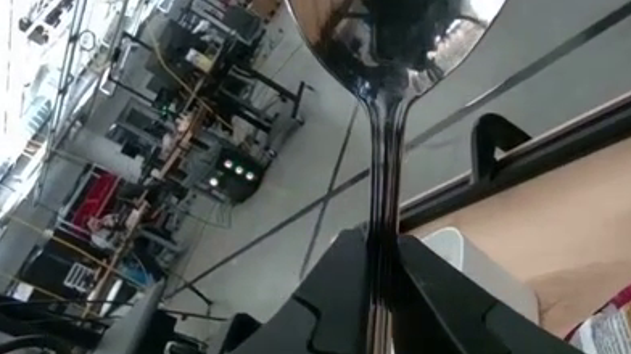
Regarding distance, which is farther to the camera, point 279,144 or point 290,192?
point 279,144

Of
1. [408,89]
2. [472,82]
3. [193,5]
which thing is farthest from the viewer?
[193,5]

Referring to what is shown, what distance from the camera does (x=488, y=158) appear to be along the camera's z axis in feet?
1.559

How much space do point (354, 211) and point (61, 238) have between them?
298.8 cm

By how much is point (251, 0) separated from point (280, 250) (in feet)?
7.411

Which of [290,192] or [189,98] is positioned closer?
[290,192]

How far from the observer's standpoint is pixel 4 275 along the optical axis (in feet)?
14.764

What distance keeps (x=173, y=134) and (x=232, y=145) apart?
533 mm

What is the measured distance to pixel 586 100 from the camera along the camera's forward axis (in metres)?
1.773

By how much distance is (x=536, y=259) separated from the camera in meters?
0.393

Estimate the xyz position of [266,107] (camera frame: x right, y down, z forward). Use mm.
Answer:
(-458, -658, 4923)

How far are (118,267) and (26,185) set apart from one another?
1054mm

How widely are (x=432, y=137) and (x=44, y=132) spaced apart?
10.608 feet

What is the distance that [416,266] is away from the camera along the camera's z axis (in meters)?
0.086

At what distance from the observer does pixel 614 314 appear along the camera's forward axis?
10.87 inches

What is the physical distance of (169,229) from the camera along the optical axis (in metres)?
4.956

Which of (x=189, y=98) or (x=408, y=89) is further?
(x=189, y=98)

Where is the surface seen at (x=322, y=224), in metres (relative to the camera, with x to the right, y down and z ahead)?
(0.045, 0.283, 3.140)

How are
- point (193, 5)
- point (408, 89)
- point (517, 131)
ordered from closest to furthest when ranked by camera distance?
point (408, 89)
point (517, 131)
point (193, 5)

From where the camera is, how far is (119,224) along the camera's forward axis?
4.688 metres

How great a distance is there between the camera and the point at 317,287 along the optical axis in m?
0.078

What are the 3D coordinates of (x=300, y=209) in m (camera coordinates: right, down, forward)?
(-0.103, 0.226, 3.619)

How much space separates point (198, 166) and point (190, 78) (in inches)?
32.11
